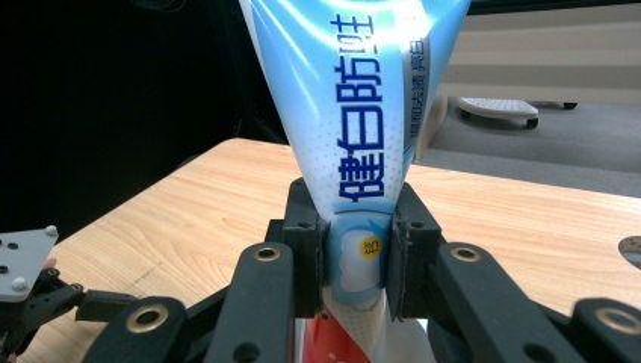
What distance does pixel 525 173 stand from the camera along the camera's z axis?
1.325m

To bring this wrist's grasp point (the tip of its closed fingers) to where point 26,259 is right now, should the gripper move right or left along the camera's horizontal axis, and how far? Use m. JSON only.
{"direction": "left", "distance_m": 0.170}

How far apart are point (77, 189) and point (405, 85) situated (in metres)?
1.404

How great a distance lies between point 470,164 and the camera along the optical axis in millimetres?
1434

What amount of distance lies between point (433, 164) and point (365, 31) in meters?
1.490

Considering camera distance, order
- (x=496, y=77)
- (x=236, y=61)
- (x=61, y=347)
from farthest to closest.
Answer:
(x=236, y=61) → (x=496, y=77) → (x=61, y=347)

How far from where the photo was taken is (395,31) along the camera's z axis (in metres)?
0.074

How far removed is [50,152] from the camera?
1.059 m

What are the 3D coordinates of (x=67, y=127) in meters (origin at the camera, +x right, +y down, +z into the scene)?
(-0.839, -0.177, 1.083)

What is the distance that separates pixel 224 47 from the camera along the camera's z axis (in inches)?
54.26

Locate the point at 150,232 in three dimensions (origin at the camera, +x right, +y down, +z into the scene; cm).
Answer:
(-19.4, 5.8, 37.5)

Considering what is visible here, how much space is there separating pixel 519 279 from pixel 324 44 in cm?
26.7

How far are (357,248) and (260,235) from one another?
10.86 inches

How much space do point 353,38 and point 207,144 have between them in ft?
5.289

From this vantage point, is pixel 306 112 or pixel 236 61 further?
pixel 236 61

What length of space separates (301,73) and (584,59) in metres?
1.367

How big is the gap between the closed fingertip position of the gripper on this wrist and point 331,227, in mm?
31

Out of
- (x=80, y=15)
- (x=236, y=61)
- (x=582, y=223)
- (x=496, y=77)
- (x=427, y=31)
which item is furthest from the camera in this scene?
(x=236, y=61)

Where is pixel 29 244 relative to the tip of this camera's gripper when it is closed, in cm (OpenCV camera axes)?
(-17.5, 3.0, 7.5)

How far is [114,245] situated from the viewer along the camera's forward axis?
0.363 metres

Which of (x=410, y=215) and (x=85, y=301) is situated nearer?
(x=410, y=215)

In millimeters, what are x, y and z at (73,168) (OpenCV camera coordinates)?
(-856, -44, 1132)

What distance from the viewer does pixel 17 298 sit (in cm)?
16.1

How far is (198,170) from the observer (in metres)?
0.490

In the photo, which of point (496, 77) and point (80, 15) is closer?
point (80, 15)

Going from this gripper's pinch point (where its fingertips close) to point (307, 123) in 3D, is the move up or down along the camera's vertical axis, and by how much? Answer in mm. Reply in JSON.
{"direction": "up", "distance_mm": 20}

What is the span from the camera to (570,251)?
27.6 cm
